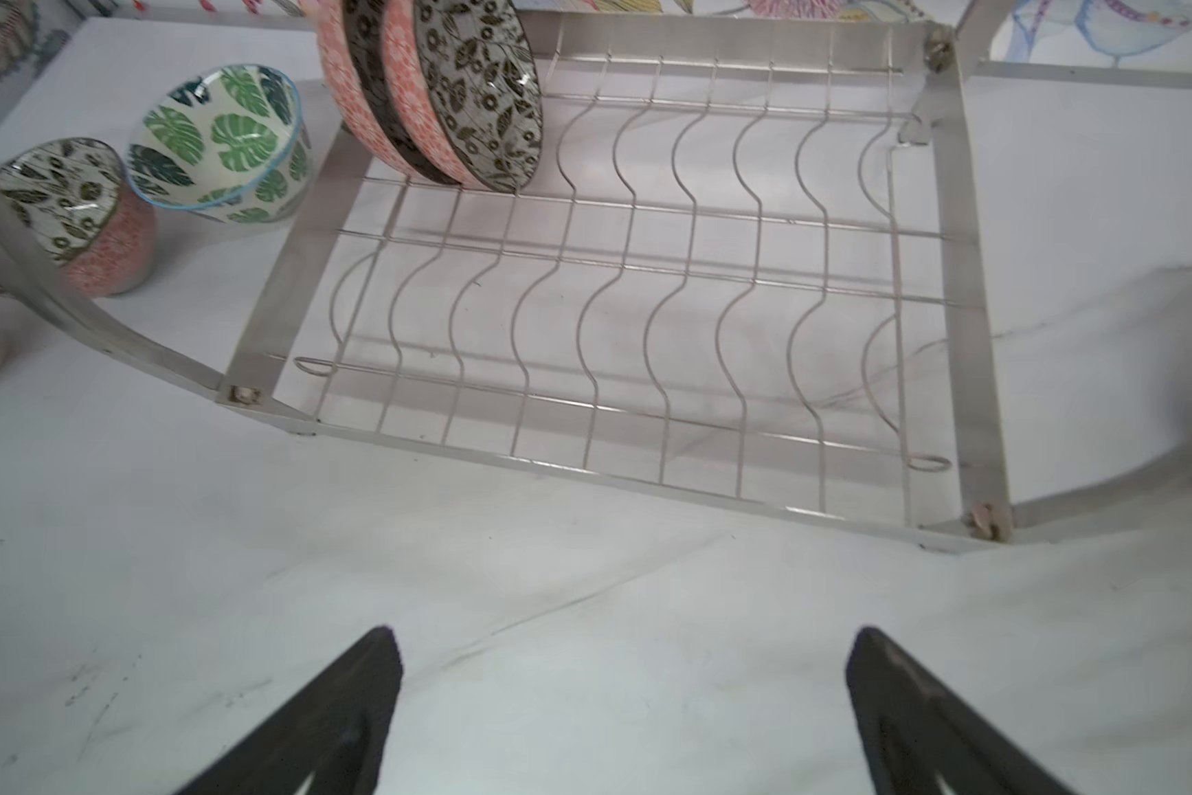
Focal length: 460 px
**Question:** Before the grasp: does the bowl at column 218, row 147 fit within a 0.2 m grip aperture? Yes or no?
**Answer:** yes

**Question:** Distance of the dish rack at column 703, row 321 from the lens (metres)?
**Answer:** 0.285 m

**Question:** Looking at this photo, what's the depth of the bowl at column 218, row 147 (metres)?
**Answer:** 0.354 m

